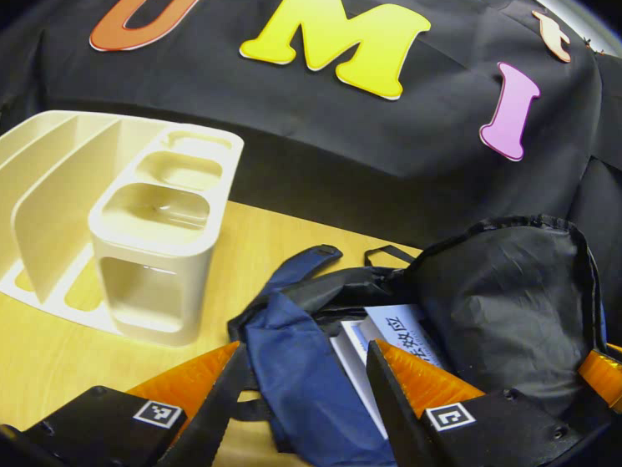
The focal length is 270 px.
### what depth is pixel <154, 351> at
It's 0.212 meters away.

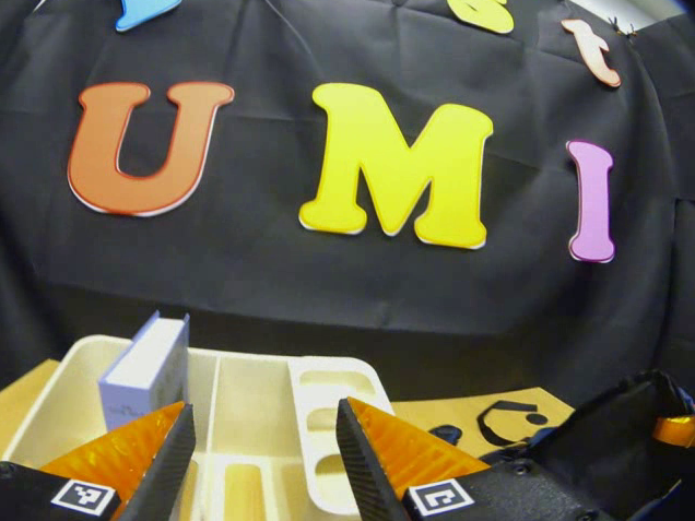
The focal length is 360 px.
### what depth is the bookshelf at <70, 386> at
It's 0.237 meters away.

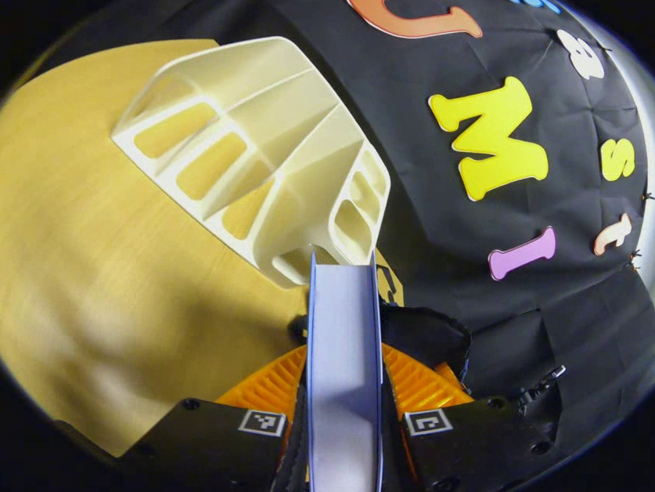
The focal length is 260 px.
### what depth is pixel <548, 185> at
It's 0.494 meters away.

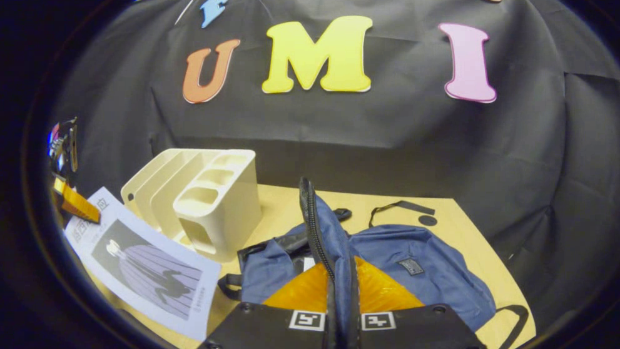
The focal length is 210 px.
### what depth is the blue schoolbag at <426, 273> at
It's 0.275 meters away.

